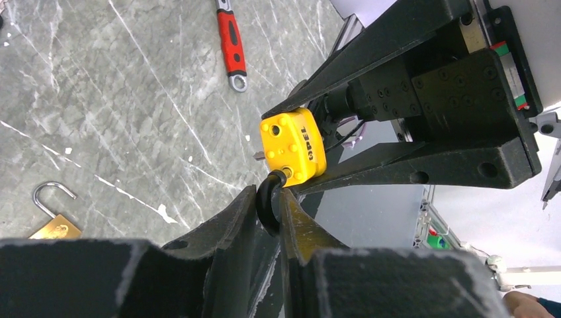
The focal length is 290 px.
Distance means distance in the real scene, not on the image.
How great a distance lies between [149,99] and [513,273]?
1091 mm

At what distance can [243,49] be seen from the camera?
49.1 cm

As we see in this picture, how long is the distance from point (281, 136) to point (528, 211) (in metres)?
1.838

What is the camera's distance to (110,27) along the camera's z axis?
0.359 metres

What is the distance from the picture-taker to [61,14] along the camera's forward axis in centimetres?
32.8

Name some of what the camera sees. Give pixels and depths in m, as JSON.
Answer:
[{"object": "red wrench", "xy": [231, 43], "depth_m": 0.458}]

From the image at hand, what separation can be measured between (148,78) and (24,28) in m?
0.129

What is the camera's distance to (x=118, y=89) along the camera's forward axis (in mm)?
357

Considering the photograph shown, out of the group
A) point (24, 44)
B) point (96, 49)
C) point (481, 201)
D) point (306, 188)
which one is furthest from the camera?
point (481, 201)

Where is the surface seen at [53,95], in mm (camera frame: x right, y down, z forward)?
(-252, -72, 314)

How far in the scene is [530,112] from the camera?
12.4 cm

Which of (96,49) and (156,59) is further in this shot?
(156,59)

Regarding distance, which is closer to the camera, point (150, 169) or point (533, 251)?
point (150, 169)

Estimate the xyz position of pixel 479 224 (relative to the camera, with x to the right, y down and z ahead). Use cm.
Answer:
(122.8, 39.0, 173.8)

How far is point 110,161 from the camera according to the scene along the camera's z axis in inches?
13.51

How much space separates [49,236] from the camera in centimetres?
28.8

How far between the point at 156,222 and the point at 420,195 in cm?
76.2

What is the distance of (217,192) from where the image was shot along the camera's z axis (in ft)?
1.411
